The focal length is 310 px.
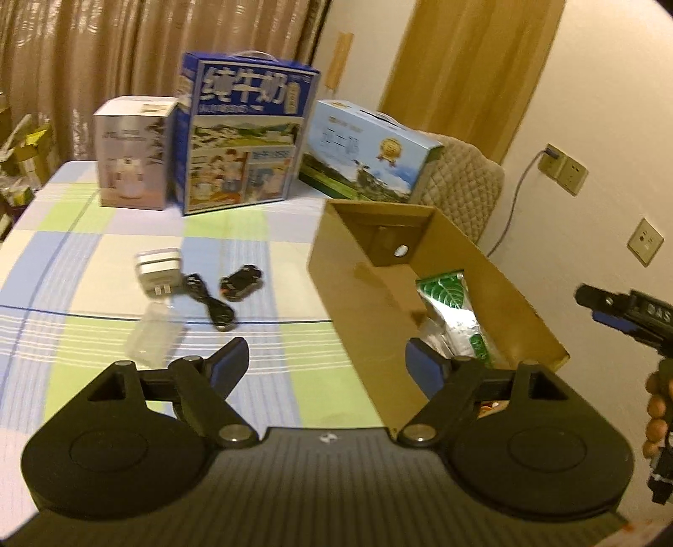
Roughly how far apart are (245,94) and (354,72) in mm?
555

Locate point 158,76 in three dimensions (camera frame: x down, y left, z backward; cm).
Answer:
(-87.2, 77.9, -109.1)

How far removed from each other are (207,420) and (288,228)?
0.522m

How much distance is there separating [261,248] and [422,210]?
0.885ft

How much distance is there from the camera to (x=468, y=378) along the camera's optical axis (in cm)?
8.3

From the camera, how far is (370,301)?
0.333m

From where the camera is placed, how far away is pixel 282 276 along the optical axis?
18.53 inches

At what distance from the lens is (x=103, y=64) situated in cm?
93.8

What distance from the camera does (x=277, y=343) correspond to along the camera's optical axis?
0.378 m

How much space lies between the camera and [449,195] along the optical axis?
2.798 feet

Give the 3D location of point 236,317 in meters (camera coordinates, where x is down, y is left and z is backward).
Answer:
(0.065, 0.118, -0.389)

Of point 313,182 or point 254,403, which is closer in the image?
point 254,403

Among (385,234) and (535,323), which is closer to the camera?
(535,323)

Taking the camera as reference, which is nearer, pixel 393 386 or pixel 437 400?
pixel 437 400

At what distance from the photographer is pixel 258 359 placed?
0.352 metres

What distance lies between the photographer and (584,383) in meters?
0.602

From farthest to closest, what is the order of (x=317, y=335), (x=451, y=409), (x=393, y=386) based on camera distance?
(x=317, y=335) → (x=393, y=386) → (x=451, y=409)

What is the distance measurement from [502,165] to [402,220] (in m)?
0.671

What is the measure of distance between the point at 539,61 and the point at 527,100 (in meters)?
0.148

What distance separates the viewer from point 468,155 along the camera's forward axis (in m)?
0.800

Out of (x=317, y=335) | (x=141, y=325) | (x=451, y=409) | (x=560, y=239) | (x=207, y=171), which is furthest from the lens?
(x=560, y=239)

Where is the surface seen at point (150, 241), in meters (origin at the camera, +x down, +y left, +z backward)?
(-0.040, 0.282, -0.442)

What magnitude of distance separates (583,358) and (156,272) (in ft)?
3.210
